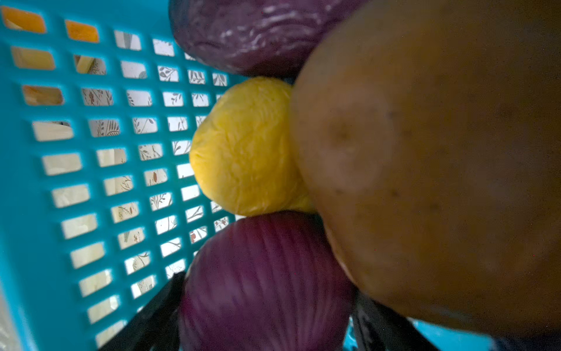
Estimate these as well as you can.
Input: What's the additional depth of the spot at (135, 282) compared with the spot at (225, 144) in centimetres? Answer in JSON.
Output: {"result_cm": 2.0}
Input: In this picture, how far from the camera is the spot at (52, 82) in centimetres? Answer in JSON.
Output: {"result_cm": 6.8}
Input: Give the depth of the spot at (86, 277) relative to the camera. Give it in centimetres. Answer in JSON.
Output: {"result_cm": 7.9}
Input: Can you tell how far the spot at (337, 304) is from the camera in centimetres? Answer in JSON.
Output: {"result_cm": 6.8}
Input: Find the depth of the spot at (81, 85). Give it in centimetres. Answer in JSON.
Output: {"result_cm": 7.4}
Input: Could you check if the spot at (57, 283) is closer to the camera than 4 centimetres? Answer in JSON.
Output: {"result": false}
